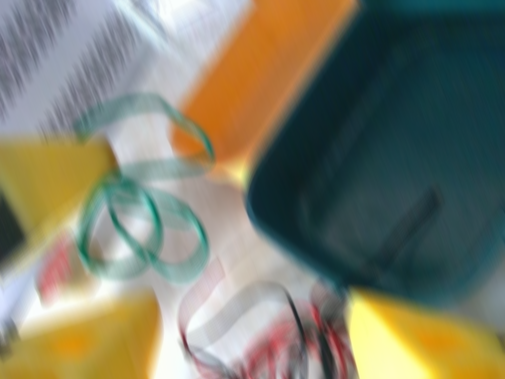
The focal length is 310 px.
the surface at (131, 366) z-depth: 3 inches
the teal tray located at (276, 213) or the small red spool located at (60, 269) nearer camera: the teal tray
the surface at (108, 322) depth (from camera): 3 inches
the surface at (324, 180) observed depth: 11 inches
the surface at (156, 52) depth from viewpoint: 29 inches
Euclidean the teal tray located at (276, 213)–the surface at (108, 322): 8 inches
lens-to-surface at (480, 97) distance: 9 inches
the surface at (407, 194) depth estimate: 9 inches
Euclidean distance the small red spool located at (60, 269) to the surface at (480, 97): 20 inches
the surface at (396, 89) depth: 11 inches
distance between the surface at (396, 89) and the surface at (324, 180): 4 inches
